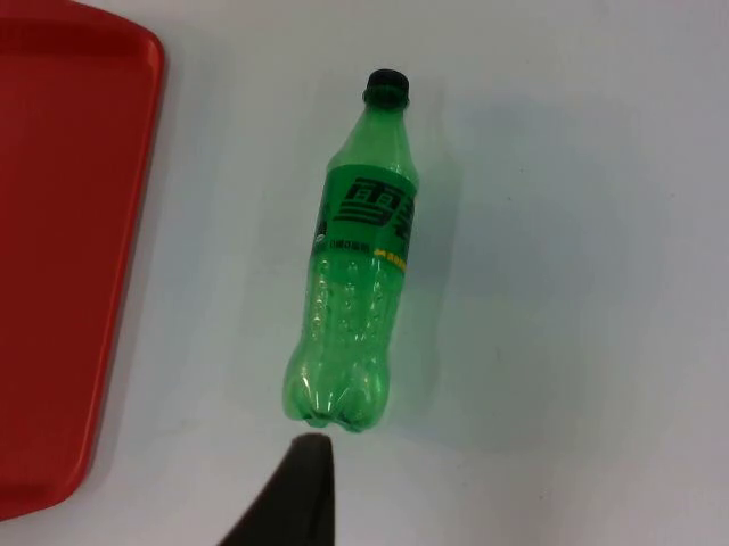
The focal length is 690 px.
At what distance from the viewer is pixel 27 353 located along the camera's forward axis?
464 millimetres

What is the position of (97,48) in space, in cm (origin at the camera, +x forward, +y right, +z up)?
(53.4, -20.2, 18.7)

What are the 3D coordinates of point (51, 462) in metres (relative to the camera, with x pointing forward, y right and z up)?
(0.439, -0.195, -0.106)

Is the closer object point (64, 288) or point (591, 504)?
point (591, 504)

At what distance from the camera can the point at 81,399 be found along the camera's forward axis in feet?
1.478

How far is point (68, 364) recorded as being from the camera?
459 mm

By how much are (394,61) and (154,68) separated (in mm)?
181

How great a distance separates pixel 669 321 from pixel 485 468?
0.151 meters

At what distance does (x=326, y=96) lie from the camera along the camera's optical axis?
520 mm

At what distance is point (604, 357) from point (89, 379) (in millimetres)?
331

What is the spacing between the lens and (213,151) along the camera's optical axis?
51.0 centimetres

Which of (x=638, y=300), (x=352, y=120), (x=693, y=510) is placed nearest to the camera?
(x=693, y=510)

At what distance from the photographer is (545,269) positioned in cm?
46.3

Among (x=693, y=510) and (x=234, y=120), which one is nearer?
(x=693, y=510)

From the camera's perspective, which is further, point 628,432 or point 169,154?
point 169,154

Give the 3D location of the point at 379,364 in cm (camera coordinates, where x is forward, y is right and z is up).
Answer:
(40.8, 1.0, -4.2)

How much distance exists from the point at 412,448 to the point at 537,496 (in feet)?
0.256

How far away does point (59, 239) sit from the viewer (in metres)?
0.490

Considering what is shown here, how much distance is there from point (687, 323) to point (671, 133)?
0.139 meters

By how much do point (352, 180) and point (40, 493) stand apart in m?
0.273

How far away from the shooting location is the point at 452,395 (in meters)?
0.439

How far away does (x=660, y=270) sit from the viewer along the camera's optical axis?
45.7 centimetres

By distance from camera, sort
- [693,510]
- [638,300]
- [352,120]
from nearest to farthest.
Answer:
[693,510]
[638,300]
[352,120]
